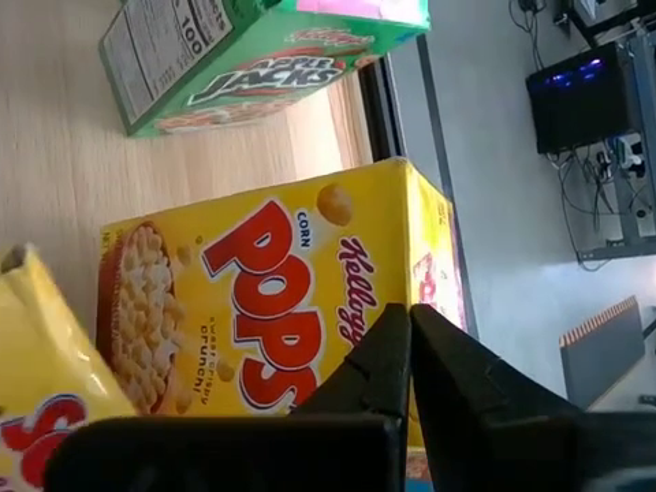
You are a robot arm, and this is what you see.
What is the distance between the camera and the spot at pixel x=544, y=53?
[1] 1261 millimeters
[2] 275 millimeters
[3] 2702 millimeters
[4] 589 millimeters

[3]

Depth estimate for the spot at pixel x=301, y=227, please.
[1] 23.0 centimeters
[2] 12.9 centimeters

[2]

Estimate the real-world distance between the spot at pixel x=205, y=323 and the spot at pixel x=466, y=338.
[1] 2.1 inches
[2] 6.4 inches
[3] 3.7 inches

[3]

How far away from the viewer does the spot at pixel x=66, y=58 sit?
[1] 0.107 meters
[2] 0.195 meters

[2]

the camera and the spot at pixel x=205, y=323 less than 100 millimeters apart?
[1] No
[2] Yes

[1]

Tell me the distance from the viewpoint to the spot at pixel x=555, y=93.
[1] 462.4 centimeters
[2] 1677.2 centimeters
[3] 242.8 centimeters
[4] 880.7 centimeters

[3]

